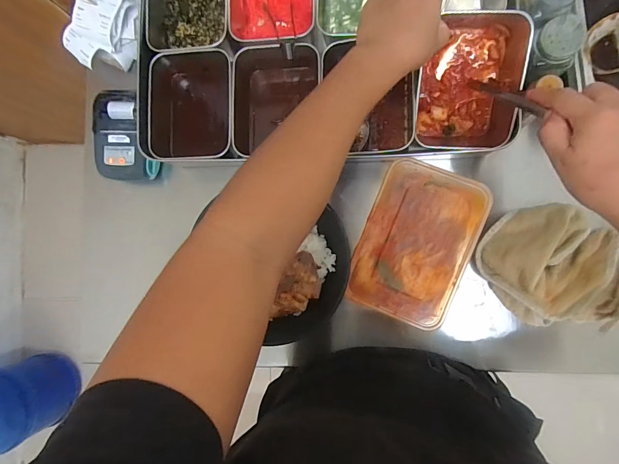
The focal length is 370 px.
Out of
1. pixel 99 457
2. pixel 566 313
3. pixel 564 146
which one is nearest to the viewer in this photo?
pixel 99 457

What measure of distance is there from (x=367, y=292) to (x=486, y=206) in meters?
0.16

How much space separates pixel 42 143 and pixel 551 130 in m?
1.61

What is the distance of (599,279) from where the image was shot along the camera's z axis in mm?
401

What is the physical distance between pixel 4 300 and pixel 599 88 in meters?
1.73

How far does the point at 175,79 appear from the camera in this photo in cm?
49.2

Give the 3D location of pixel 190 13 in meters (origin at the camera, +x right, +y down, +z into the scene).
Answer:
(-0.156, -0.289, 0.487)

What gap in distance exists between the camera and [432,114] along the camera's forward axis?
435 millimetres

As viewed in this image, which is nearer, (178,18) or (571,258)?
(571,258)

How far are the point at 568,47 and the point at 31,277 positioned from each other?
171.7 centimetres

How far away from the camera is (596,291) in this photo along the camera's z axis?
40.1 cm

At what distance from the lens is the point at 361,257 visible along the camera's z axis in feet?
1.36

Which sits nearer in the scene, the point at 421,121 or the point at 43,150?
the point at 421,121

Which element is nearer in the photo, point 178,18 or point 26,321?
point 178,18

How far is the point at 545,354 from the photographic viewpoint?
1.930ft

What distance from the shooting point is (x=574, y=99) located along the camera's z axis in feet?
0.92

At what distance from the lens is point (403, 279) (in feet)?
1.33

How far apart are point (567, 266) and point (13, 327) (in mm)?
1718

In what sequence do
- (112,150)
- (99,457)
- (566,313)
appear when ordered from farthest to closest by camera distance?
(112,150) > (566,313) > (99,457)

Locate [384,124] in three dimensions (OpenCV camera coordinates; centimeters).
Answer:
(9.4, -13.3, 45.3)

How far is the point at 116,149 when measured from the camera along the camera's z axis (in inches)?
18.67

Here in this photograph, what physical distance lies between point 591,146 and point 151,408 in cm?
34.4

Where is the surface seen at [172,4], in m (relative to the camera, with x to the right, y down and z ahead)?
(-0.179, -0.300, 0.487)
